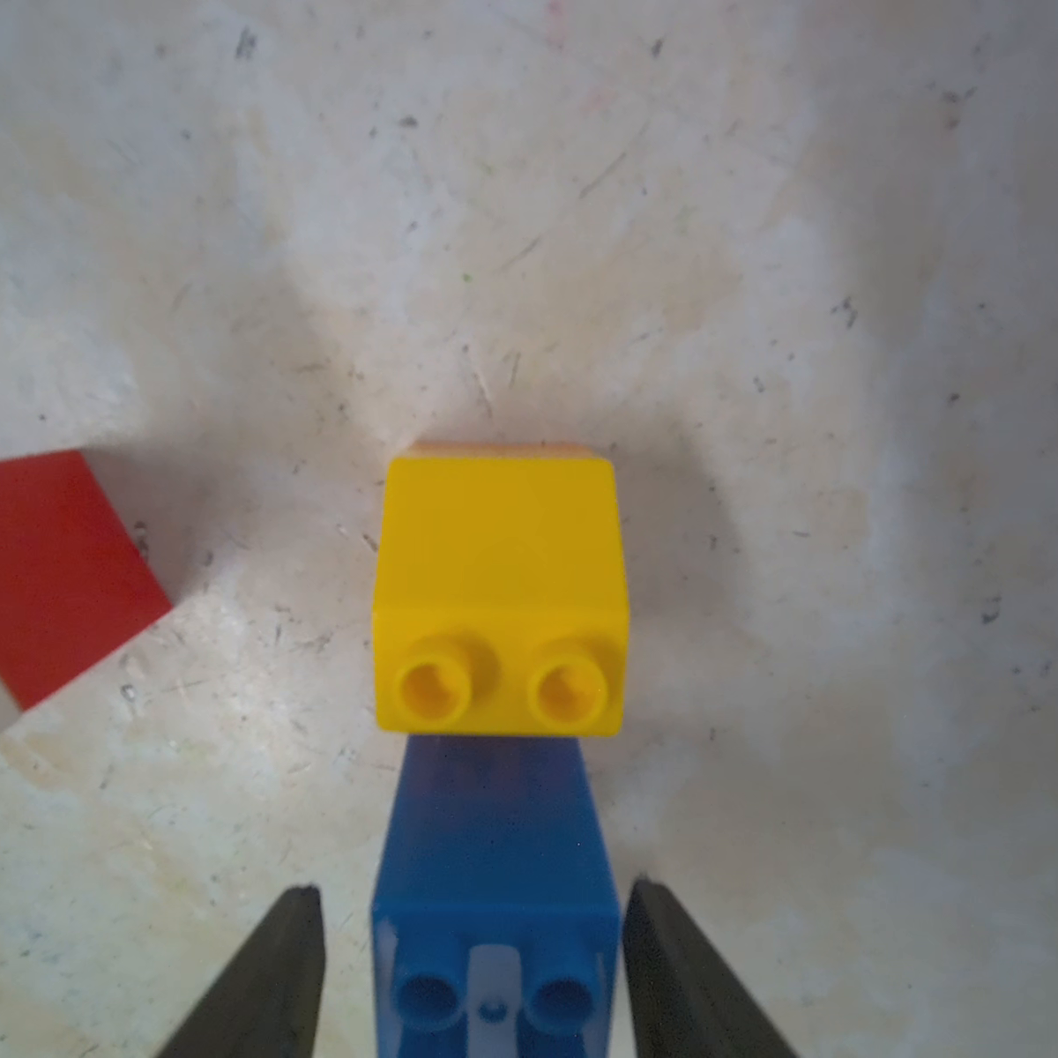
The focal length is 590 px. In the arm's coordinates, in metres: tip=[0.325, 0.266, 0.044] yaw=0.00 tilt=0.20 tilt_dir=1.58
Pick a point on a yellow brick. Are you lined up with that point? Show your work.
Yellow brick: pixel (500, 585)
Going straight down, the gripper lands at: (483, 891)
Error right in the image ≈ 0.001 m
Error up in the image ≈ 0.051 m
Image right, in the arm's axes = (cos(yaw), sin(yaw)) = (cos(0.00), sin(0.00)) = (1.000, 0.000)
Image up, in the arm's axes = (-sin(yaw), cos(yaw)) = (0.000, 1.000)
Move = error right × image right + error up × image up = 0.001 × (1.000, 0.000) + 0.051 × (0.000, 1.000) = (0.001, 0.051) m
Goal = tip + move = (0.325, 0.266) + (0.001, 0.051) = (0.326, 0.317) m
Distance to move = √(0.001² + 0.051²) = 0.051 m
Lined up (within 0.02 m)? 0.051 ≥ 0.02, so no
